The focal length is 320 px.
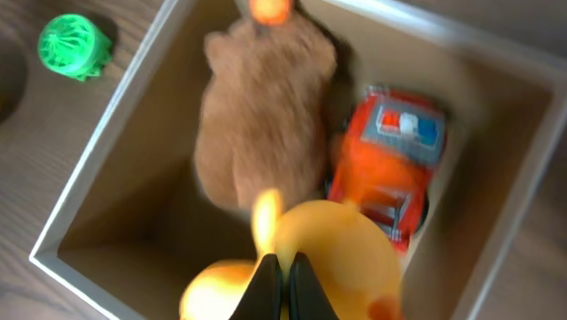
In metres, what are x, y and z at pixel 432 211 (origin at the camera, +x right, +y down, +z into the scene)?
(0.103, 0.036, 0.222)

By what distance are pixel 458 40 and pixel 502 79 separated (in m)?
0.03

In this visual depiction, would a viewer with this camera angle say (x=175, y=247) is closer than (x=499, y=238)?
No

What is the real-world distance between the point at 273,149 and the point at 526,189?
109 mm

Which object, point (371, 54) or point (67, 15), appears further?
point (67, 15)

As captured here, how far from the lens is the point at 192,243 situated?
0.24 m

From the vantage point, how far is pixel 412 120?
0.17 metres

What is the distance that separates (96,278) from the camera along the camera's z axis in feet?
0.53

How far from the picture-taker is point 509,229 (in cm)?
12.5

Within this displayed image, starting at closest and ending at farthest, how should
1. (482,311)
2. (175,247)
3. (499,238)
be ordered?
(499,238) < (482,311) < (175,247)

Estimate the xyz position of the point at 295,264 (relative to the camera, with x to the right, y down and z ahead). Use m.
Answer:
(0.003, 0.028, 0.088)

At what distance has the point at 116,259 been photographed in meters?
0.19

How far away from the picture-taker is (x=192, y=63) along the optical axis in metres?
0.20

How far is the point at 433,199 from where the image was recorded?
223 mm

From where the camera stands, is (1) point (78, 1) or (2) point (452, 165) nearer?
(2) point (452, 165)

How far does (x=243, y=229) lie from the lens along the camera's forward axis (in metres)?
0.24

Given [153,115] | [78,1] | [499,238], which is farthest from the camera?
[78,1]

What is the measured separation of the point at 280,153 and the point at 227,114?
0.03 meters

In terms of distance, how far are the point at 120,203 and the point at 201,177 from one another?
2.55 inches

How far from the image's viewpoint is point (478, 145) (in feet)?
0.67

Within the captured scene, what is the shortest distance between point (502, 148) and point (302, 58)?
111 millimetres

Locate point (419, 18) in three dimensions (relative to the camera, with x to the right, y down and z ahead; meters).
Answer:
(0.063, -0.066, 0.149)

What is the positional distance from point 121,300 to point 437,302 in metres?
0.15
